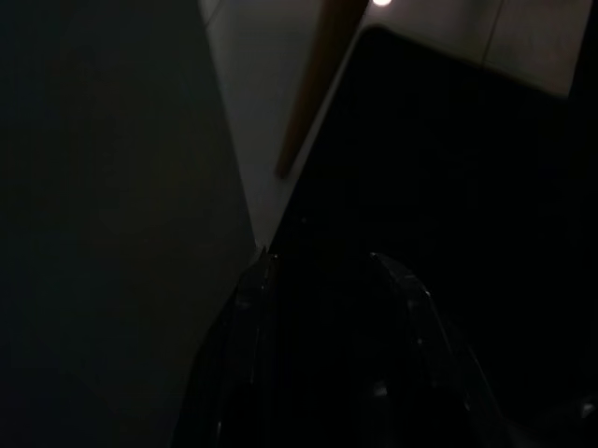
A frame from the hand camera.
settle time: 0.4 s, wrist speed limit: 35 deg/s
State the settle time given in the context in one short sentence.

The settle time is 0.4 s.

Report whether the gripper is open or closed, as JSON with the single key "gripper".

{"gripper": "open"}

What's the depth to the wooden table leg seen at (x=312, y=93) in cm? Answer in JSON.

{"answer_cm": 52.4}

Who's closer to the camera, the spot at (x=476, y=17) or the spot at (x=468, y=394)? Answer in JSON.

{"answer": "spot at (x=468, y=394)"}

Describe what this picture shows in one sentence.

A very dark view past two black gripper fingers shows a tapered wooden leg on a pale tiled floor, with large dark surfaces on either side and a small bright spot at the top.

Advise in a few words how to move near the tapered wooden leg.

Move slowly and avoid bumping it.

